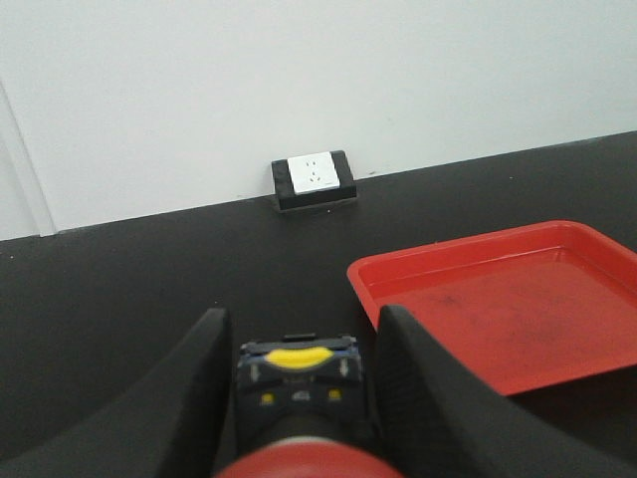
camera depth of the spot at (62, 75)	84.1 cm
farther item, the spot at (278, 437) vs the spot at (300, 174)	the spot at (300, 174)
the spot at (458, 255) range from camera	65.6 cm
d(the spot at (300, 174), the spot at (195, 169))	20.3 cm
the spot at (166, 93)–the spot at (458, 255) distance	57.4 cm
camera depth of the spot at (262, 449)	8.5 cm
